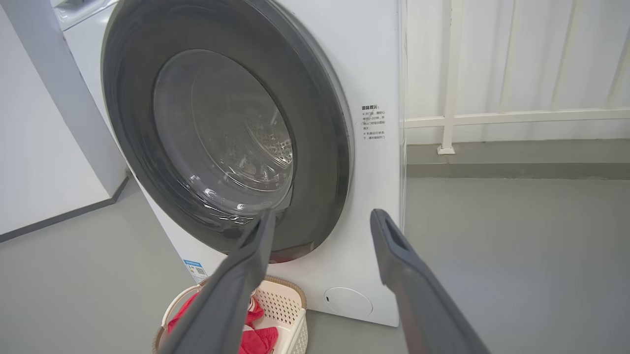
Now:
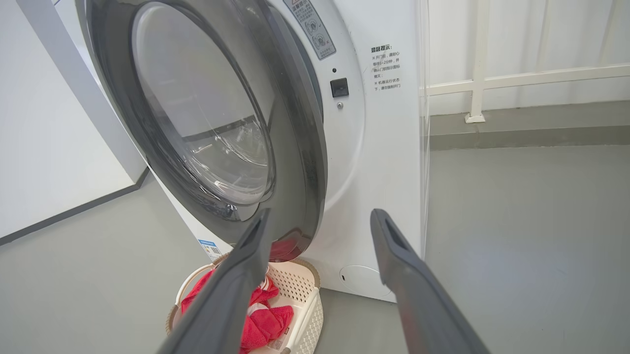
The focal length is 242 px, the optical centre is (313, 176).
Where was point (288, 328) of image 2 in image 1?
[273, 349]
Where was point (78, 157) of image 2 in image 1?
[54, 168]
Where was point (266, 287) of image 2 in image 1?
[251, 308]
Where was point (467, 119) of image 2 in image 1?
[439, 150]
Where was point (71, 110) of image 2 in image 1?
[51, 120]
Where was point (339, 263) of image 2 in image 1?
[324, 285]
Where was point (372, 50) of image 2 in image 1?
[362, 108]
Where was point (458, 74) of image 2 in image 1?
[431, 110]
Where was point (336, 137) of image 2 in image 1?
hidden
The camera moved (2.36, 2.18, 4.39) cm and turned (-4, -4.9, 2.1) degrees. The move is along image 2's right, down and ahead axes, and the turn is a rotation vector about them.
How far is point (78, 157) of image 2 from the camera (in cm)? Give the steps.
Same point in image 1: (54, 168)
Lens distortion: too large to triangulate
Depth by eye ~ 128.1 cm
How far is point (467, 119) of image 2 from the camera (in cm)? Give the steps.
Same point in image 1: (439, 150)
Lens distortion: small
With the camera's turn undone = (439, 150) rotated by (4, 4.9, -2.1) degrees = (467, 126)
Shift in y = 126 - 119 = 7 px, too small to triangulate
Depth by eye ~ 94.3 cm
